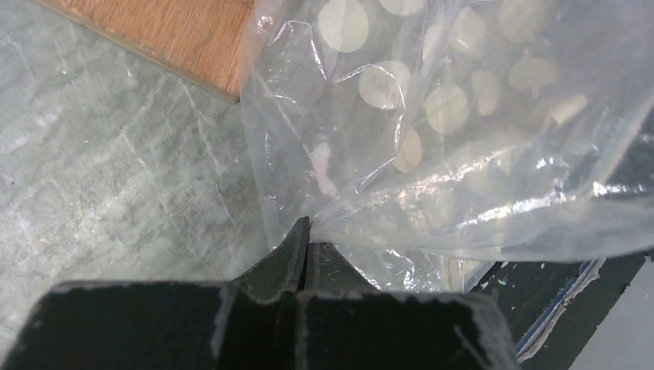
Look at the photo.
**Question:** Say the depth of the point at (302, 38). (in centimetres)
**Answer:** 16.8 cm

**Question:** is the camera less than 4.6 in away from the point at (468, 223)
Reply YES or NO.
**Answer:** NO

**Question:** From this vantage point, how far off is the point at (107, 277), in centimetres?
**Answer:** 14.3 cm

